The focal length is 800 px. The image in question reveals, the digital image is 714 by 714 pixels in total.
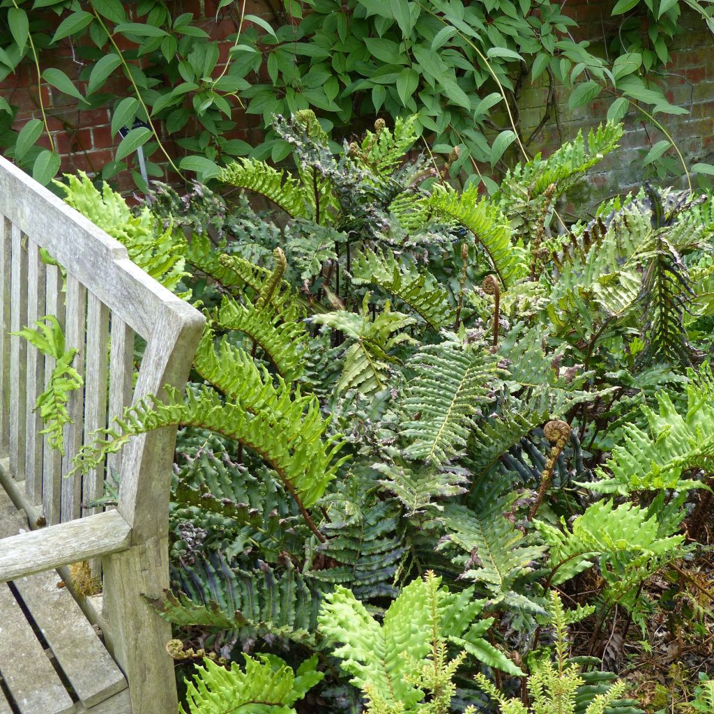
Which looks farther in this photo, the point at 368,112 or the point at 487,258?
the point at 368,112

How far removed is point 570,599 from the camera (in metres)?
1.60

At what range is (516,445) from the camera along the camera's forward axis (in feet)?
5.25

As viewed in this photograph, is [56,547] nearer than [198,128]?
Yes

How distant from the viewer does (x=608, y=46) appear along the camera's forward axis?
3875mm

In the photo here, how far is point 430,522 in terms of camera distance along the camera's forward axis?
4.74ft

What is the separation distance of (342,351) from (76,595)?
0.81 m

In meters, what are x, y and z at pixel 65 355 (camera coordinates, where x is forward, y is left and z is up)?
(1.46, 0.53, 0.00)

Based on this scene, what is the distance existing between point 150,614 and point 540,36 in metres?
3.08

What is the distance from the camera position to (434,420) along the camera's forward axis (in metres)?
1.52

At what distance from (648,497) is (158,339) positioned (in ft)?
3.63

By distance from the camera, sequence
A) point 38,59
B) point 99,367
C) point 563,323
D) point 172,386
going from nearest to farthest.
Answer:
point 172,386
point 99,367
point 563,323
point 38,59

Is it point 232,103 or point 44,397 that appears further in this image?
point 232,103

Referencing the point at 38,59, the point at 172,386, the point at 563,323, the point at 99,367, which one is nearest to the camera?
the point at 172,386

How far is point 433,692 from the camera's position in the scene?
109cm

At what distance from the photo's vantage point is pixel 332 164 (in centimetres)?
212

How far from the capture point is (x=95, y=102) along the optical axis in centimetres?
295

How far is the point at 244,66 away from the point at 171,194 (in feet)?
3.23

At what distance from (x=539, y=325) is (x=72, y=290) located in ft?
3.25

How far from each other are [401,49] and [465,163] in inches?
21.5

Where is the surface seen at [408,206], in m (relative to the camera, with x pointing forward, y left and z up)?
(2.27, -0.14, 0.42)

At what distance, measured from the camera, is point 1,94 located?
284 cm

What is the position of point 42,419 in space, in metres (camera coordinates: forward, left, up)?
(1.51, 0.59, -0.12)
